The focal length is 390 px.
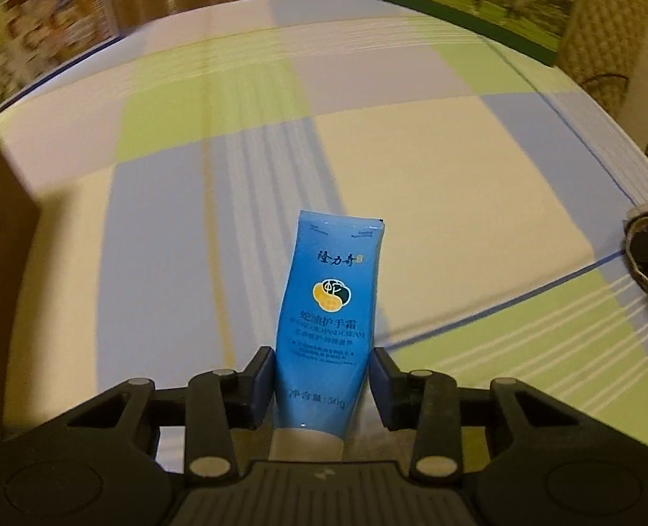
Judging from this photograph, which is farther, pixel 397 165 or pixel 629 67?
pixel 629 67

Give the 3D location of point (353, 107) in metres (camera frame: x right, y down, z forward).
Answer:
(0.021, -0.113, 0.264)

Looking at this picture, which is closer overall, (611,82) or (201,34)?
(201,34)

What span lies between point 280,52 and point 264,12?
4.50 inches

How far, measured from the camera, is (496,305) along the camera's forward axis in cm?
18.2

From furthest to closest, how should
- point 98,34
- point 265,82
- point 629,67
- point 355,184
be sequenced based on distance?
point 629,67 > point 98,34 > point 265,82 > point 355,184

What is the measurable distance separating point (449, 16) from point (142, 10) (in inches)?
45.38

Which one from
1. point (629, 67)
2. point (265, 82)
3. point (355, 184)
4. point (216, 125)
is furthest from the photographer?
point (629, 67)

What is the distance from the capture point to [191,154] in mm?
238

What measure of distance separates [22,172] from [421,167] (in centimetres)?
30.4

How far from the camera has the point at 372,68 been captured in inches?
11.65

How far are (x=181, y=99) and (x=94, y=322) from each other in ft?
0.617

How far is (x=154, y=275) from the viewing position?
189 millimetres

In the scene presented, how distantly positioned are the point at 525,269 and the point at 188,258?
18.2 centimetres

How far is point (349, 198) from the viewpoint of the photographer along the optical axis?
0.218 m

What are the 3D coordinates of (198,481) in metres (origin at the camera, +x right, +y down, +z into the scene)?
(-0.022, 0.038, 0.057)

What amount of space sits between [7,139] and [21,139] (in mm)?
27

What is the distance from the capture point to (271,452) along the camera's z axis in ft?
0.445

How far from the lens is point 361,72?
29.2 cm

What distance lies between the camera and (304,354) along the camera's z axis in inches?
5.71

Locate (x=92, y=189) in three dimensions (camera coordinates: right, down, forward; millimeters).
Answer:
(-155, -49, 223)

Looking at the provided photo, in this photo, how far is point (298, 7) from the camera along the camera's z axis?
0.376 m

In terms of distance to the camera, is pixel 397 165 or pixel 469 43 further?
pixel 469 43
